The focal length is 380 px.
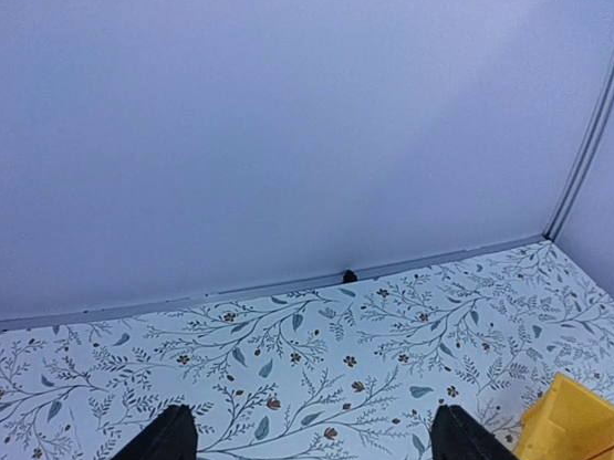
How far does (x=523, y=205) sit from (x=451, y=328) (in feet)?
1.213

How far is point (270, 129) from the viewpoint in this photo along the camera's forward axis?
1.450 ft

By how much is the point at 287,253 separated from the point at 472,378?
32.5cm

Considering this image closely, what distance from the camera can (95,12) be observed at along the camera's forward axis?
29.4 centimetres

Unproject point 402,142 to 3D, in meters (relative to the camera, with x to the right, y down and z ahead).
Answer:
(0.135, -0.125, 0.516)

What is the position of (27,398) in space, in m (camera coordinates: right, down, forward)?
(-0.346, 0.206, 0.344)

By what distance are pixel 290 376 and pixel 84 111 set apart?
389 mm

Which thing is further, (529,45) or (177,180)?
(529,45)

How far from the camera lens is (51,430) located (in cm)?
32.2

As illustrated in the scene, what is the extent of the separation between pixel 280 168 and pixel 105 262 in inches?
10.60

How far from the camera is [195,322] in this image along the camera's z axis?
1.611 feet

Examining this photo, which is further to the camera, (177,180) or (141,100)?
(177,180)

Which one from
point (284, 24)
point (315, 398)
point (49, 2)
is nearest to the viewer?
point (49, 2)

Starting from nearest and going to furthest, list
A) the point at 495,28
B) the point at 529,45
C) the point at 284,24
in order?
the point at 284,24 < the point at 495,28 < the point at 529,45

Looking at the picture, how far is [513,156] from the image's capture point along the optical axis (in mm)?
615

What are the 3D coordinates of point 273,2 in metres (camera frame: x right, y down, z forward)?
(-0.036, -0.243, 0.353)

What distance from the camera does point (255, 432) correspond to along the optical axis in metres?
0.371

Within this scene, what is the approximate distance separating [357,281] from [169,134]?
1.217 feet

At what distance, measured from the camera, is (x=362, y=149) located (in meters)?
0.502

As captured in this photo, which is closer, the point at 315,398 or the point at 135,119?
the point at 135,119

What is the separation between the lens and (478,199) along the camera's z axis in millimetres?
646

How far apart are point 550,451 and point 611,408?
0.310 feet

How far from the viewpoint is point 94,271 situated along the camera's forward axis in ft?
1.521
